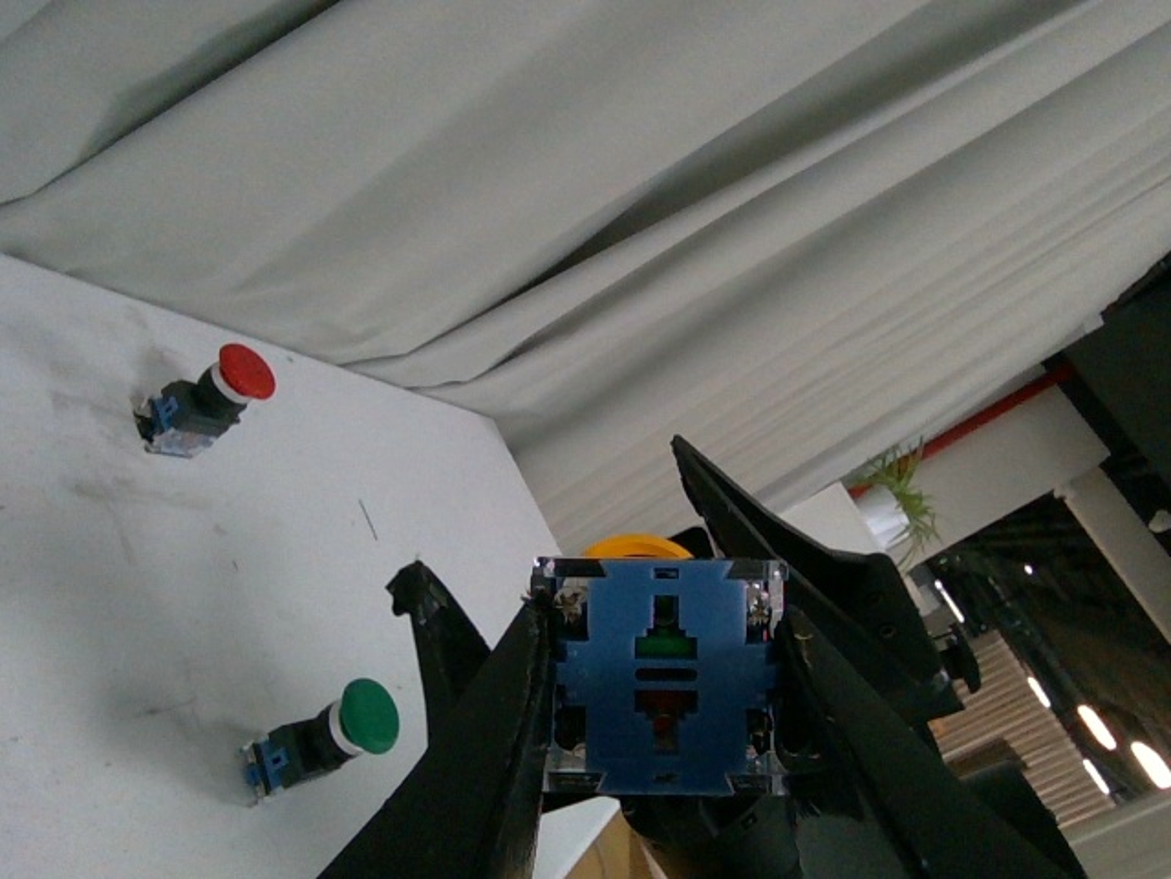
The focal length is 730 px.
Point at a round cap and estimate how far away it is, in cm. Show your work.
Location: (368, 705)
Edge pixels: (369, 680), (369, 751)
Apparent span = 751 - 680 = 71 px
True span ~ 3.4 cm
Distance = focal length * true span / apparent span = 730 * 3.4 / 71 = 35.0 cm
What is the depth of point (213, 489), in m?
0.455
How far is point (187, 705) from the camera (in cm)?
35.8
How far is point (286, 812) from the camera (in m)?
0.372
